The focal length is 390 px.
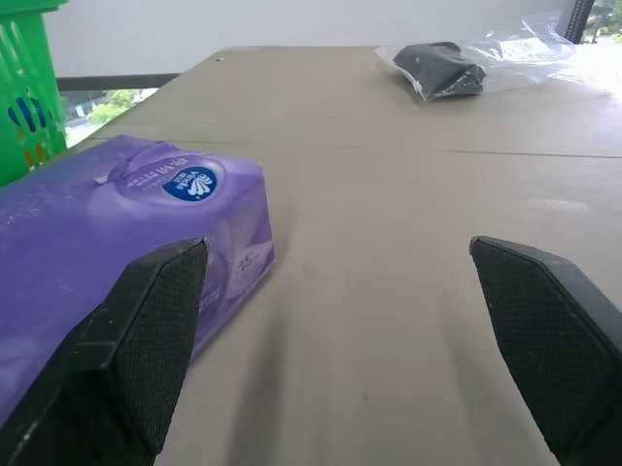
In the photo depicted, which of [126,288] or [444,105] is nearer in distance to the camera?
[126,288]

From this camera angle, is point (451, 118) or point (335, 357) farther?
point (451, 118)

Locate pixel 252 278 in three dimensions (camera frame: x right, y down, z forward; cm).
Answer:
(-2.6, 2.1, 17.8)

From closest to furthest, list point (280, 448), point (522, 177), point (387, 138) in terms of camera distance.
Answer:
point (280, 448)
point (522, 177)
point (387, 138)

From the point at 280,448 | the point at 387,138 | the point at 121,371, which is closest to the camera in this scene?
the point at 121,371

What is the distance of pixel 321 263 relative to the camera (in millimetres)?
201

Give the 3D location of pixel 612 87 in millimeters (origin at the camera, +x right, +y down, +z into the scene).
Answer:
(318, -153, 396)

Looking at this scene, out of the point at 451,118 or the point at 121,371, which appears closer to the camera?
the point at 121,371

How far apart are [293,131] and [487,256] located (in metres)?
0.28

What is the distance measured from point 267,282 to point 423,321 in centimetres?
7.6

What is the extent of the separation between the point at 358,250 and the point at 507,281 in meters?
0.12

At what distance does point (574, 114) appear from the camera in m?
0.35

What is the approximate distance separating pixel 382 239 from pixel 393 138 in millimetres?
147

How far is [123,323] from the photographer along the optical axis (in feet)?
0.21

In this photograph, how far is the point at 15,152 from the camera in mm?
294

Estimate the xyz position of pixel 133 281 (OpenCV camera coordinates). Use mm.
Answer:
(-33, 9, 73)

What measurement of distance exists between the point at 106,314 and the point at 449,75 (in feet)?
1.29

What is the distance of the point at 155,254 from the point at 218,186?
2.84 inches

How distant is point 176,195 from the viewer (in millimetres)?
144

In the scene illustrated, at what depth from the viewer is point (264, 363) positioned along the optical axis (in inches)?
6.07

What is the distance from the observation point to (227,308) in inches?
6.51

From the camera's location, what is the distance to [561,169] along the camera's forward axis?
27.3 cm

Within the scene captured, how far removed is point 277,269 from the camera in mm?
200
